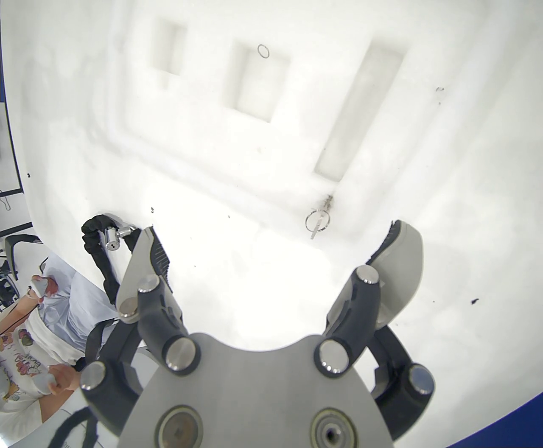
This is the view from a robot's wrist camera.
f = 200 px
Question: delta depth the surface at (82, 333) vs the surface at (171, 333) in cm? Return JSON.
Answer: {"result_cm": 60.2}

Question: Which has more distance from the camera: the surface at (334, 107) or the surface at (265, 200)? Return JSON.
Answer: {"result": "surface at (265, 200)"}

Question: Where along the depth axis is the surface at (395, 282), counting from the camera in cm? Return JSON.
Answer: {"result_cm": 7.9}

